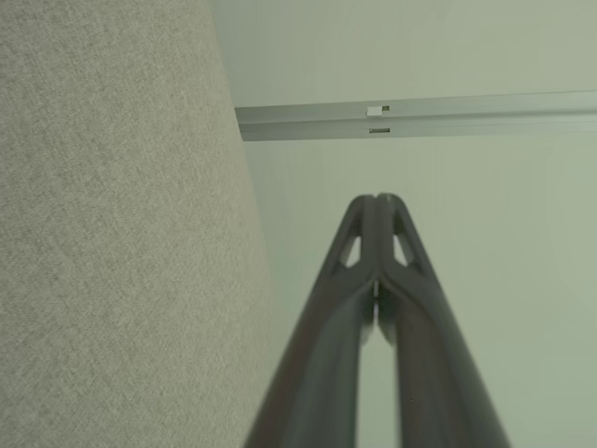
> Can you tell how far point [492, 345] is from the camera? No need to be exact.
about 966 mm
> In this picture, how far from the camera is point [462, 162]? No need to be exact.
about 737 mm
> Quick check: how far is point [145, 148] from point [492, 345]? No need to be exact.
about 926 mm
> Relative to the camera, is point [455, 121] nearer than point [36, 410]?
no
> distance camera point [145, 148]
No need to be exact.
about 260 mm
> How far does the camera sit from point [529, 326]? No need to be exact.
about 912 mm
